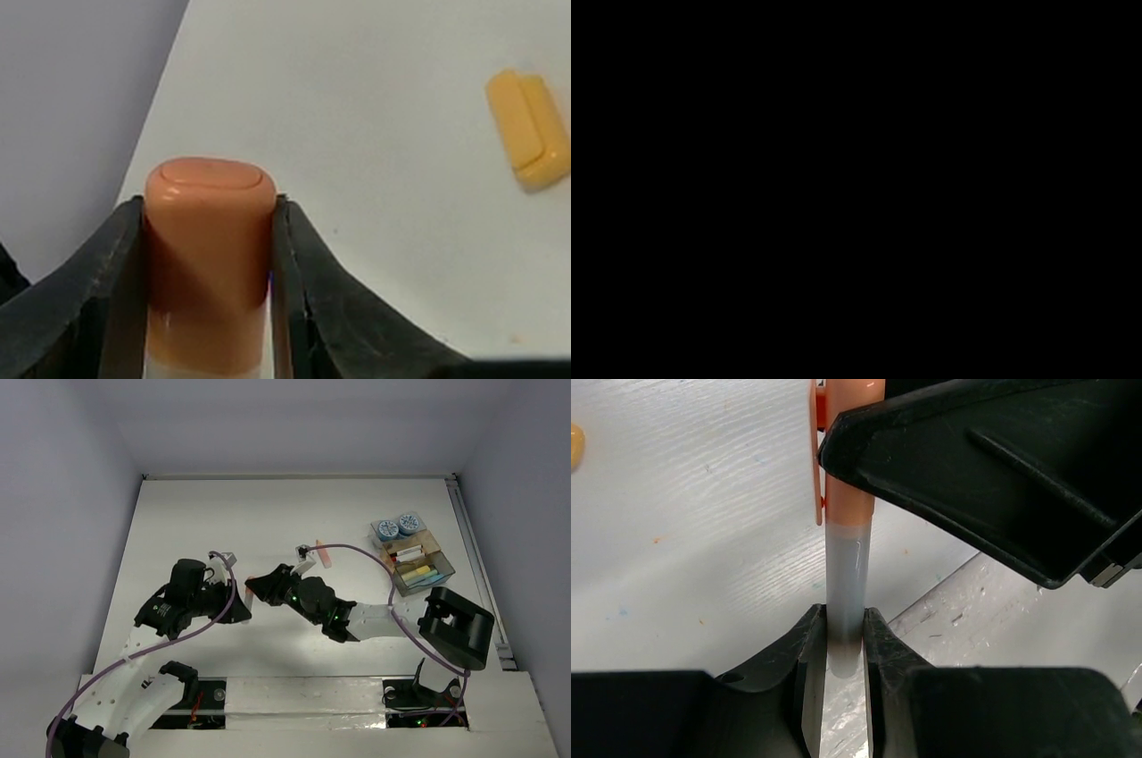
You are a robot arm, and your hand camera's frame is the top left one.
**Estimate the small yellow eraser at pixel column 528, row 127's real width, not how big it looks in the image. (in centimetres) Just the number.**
2.2

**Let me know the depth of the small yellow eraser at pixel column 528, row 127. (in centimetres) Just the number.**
27.6

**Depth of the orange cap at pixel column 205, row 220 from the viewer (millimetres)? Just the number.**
132

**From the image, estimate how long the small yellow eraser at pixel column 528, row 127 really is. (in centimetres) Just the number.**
4.7

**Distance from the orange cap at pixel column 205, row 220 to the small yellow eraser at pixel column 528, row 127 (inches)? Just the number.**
7.2

